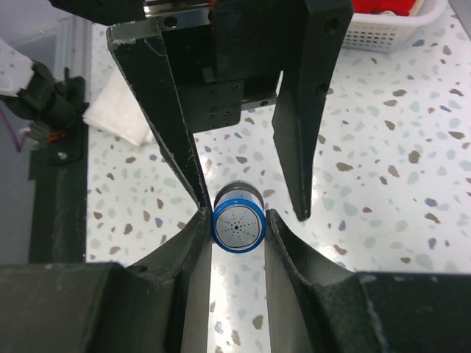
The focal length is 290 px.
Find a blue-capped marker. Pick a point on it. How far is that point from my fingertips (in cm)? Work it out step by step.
Where the fingertips would meet: pixel (238, 215), depth ≈ 14.9 cm
Blue-capped marker: pixel (239, 209), depth ≈ 13.7 cm
Forward = object depth - fingertip depth = 13.7 - 14.9 = -1.2 cm
Right of the fingertips ≈ 0.1 cm
Down from the fingertips ≈ -0.4 cm
Total distance = sqrt(forward^2 + right^2 + down^2) = sqrt((-1.2)^2 + 0.1^2 + (-0.4)^2) = 1.3 cm
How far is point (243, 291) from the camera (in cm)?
41.6
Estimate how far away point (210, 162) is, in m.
0.499
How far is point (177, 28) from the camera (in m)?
0.129
